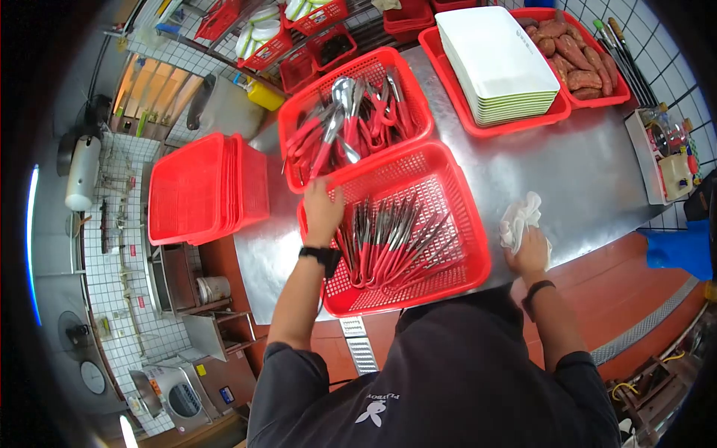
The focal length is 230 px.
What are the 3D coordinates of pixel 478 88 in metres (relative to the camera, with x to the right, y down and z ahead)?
(0.217, -0.310, 0.392)

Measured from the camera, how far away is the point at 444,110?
1.906ft

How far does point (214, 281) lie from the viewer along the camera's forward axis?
2085 mm

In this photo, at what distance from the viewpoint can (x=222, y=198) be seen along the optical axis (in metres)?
0.599

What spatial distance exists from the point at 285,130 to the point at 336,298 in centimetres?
53.6

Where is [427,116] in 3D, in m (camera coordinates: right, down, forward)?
(0.116, -0.271, 0.485)

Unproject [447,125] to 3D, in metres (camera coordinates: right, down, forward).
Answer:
(0.195, -0.300, 0.580)

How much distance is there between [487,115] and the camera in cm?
42.4

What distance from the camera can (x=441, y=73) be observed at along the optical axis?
47.9cm

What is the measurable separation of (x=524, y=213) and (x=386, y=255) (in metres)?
0.372

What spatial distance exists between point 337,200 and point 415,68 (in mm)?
533

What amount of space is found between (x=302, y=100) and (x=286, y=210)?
0.393m

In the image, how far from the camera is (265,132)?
0.844 meters

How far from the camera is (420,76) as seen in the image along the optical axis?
0.609 metres

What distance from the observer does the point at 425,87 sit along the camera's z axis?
59.7 cm

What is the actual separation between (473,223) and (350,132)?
397mm

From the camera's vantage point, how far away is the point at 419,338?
410mm

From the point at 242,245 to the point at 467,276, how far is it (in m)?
0.904
